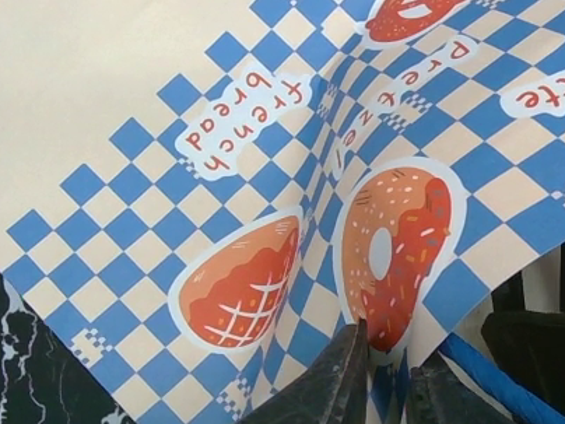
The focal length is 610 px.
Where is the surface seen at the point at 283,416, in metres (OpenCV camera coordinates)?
(0.000, 0.030, 0.087)

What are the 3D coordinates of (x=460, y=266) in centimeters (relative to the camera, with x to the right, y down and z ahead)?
(3.7, 1.1, 12.1)

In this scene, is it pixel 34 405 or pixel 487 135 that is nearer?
pixel 487 135

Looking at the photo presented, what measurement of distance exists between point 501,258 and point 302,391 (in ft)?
0.162

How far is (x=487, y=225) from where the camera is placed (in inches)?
4.79

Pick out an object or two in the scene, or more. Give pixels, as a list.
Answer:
- blue cord handle (509, 391)

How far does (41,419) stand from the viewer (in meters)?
0.382

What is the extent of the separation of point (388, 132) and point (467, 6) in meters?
0.058

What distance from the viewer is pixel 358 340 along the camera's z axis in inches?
5.03

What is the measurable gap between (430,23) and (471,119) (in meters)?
0.068

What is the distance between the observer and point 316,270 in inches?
6.78

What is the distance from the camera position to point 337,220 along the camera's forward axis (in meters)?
0.164

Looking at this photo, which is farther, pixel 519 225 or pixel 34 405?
pixel 34 405

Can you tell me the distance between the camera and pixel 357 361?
11.7cm

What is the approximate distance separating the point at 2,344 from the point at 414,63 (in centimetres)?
32.7

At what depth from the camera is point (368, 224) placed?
0.486 feet

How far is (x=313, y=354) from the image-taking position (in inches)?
6.50
